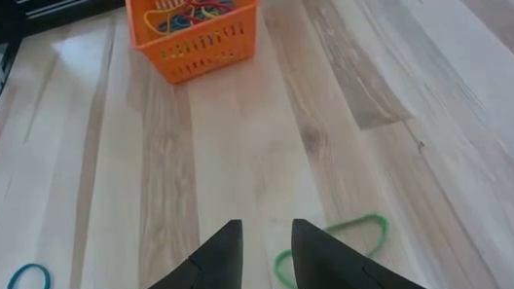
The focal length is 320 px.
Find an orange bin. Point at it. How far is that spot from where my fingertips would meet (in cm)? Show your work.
Where the fingertips would meet: at (269, 231), depth ≈ 10.9 cm
Orange bin: at (188, 53), depth ≈ 28.1 cm
Ahead = object depth - fingertip depth = 28.1 - 10.9 = 17.2 cm
Right of the fingertips ≈ -5.5 cm
Down from the fingertips ≈ -13.0 cm
Distance = √(ahead² + right² + down²) = √(17.2² + (-5.5)² + (-13.0)²) = 22.3 cm
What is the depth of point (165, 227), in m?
0.233
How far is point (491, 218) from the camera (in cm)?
18.8
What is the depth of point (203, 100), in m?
0.292
